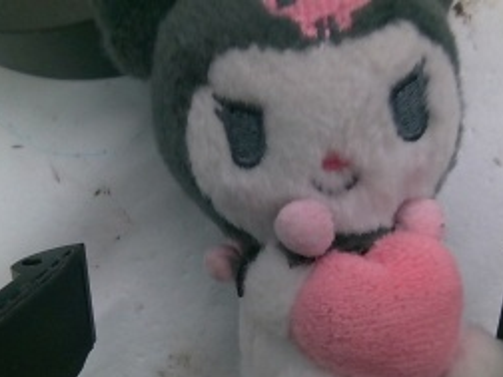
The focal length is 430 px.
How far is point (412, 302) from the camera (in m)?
0.067
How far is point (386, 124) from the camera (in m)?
0.071
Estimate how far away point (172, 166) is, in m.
0.084
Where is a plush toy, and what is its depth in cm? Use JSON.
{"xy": [306, 88], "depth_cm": 6.8}
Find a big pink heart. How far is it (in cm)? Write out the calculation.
Position in the image: (380, 302)
Edge pixels: (303, 284), (457, 327)
Apparent size = √((457 - 303)² + (327 - 284)²) = 160 px
True size ≈ 2.5 cm
Distance from the camera = focal length · true size / apparent size = 430 · 2.5 / 160 = 6.7 cm
